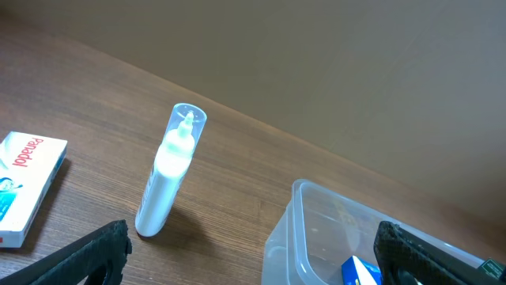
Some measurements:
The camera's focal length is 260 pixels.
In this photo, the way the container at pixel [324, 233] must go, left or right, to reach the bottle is left.
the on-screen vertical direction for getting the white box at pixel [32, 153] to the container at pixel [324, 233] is down
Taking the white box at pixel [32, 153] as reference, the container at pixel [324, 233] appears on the right side in the photo.
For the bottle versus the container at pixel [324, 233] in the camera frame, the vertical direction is up.
